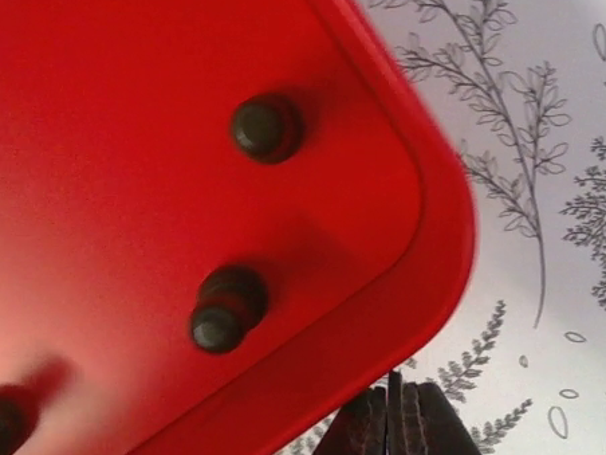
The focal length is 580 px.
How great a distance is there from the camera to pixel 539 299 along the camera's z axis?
0.461ft

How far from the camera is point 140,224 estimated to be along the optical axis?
13.7 centimetres

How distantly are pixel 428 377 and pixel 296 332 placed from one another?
3.6 cm

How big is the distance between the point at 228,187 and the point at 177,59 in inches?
1.18

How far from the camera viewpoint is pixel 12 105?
135 millimetres

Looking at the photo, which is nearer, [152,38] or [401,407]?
[401,407]

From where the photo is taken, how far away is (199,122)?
132 mm

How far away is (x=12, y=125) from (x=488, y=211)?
110 mm

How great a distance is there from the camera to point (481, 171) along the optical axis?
136 millimetres

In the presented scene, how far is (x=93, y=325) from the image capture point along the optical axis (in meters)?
0.141

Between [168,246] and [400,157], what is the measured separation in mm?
57

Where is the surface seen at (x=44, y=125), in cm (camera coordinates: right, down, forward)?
(-5.6, -2.3, 13.5)

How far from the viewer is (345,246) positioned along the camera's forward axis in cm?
13.5

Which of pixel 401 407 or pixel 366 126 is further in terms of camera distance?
pixel 366 126

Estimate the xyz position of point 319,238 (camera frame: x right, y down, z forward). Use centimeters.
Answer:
(0.4, 0.2, 13.5)

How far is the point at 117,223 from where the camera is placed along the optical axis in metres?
0.137

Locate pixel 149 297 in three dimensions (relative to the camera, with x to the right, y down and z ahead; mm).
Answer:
(-35, 16, 140)

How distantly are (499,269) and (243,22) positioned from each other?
0.084m

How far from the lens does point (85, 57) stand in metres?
0.132
